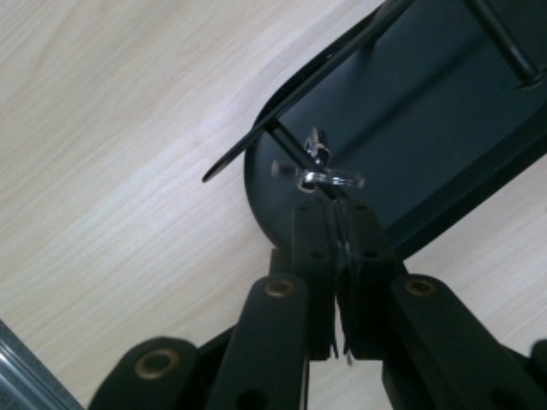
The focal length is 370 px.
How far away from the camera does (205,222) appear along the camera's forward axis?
29.6 centimetres

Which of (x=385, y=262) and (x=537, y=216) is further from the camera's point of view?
(x=537, y=216)

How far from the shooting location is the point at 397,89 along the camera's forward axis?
0.902ft

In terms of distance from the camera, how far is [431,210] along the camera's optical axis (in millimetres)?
286

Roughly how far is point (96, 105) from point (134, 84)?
0.109 ft

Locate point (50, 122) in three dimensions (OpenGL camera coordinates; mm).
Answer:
(-170, 63, -292)

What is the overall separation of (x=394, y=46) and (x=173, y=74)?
0.17m

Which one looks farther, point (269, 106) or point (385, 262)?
point (269, 106)

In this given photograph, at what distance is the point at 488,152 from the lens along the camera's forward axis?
0.28m

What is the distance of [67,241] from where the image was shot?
305 mm

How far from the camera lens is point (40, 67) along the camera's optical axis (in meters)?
0.29

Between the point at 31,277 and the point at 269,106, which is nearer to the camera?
the point at 269,106

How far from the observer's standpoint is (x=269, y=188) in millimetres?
290

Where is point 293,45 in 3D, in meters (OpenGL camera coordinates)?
(0.015, 0.119, -0.276)

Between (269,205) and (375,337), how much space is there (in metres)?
0.21

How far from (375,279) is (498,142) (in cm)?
25.8

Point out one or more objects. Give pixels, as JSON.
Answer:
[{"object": "small keyring", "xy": [320, 176]}]

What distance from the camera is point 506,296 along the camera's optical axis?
0.957 ft
